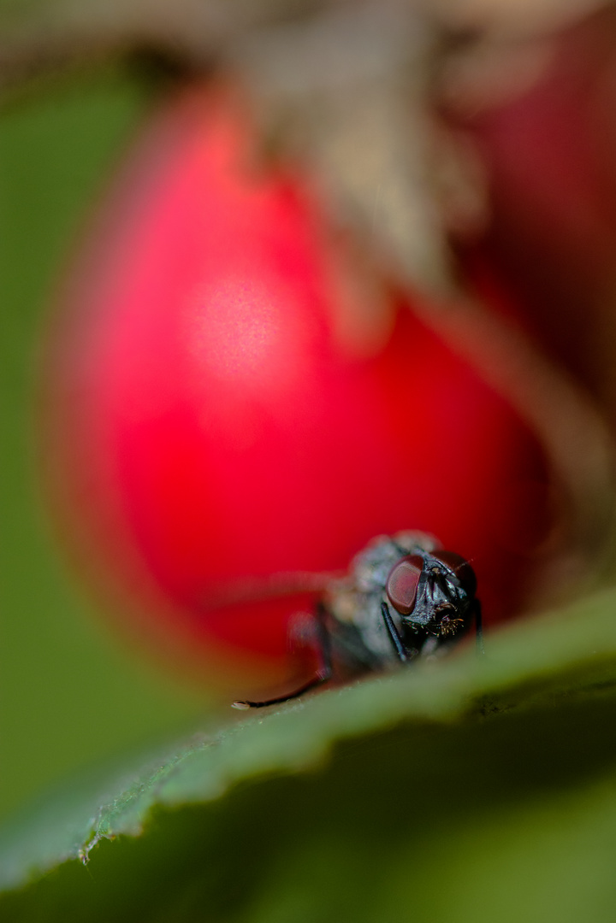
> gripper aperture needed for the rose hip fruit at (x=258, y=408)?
1.6 cm
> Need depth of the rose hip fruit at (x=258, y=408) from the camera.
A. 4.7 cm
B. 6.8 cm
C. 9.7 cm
A. 4.7 cm
